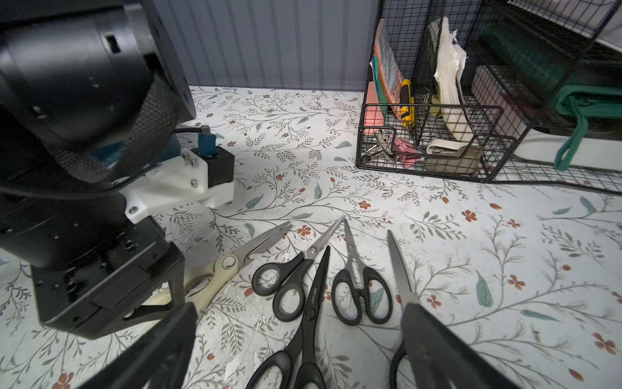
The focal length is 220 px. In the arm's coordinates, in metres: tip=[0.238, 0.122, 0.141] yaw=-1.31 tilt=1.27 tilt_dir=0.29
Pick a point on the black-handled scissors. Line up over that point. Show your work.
Black-handled scissors: pixel (282, 359)
Spot straight below the gripper: (316, 372)
Offset right in the picture ≈ -0.031 m
Offset up in the picture ≈ 0.008 m
Picture right, in the arm's axes = (cos(yaw), sin(yaw)) = (cos(-1.31), sin(-1.31)) = (0.258, -0.966)
Picture up, in the arm's axes = (-sin(yaw), cos(yaw)) = (0.966, 0.258)
Move = offset right × picture right + offset up × picture up = -0.031 × (0.258, -0.966) + 0.008 × (0.966, 0.258) = (0.000, 0.032) m
Goal = tip + move = (0.238, 0.122) + (0.000, 0.032) = (0.238, 0.154) m
Length of the move = √(0.000² + 0.032²) = 0.032 m
Already lined up (within 0.02 m)? 0.032 ≥ 0.02, so no
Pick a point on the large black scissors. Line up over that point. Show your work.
Large black scissors: pixel (301, 262)
Spot straight below the gripper: (316, 372)
Offset right in the picture ≈ -0.015 m
Offset up in the picture ≈ 0.096 m
Picture right, in the arm's axes = (cos(yaw), sin(yaw)) = (cos(-1.31), sin(-1.31)) = (0.258, -0.966)
Picture up, in the arm's axes = (-sin(yaw), cos(yaw)) = (0.966, 0.258)
Move = offset right × picture right + offset up × picture up = -0.015 × (0.258, -0.966) + 0.096 × (0.966, 0.258) = (0.089, 0.039) m
Goal = tip + move = (0.238, 0.122) + (0.089, 0.039) = (0.327, 0.161) m
Length of the move = √(0.089² + 0.039²) = 0.097 m
Already lined up (within 0.02 m)? 0.097 ≥ 0.02, so no
